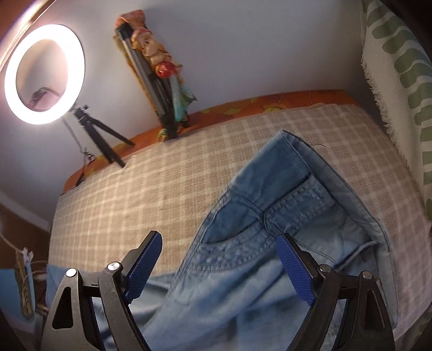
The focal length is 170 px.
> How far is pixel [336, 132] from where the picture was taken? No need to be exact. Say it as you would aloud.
two hundred sixty-nine millimetres
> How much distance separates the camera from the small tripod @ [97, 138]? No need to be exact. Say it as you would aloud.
three hundred twenty-seven millimetres
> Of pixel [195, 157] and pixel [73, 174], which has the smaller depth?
pixel [195, 157]
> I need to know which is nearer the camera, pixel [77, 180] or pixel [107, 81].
pixel [107, 81]
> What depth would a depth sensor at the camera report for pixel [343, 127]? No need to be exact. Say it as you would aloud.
two hundred sixty-nine millimetres
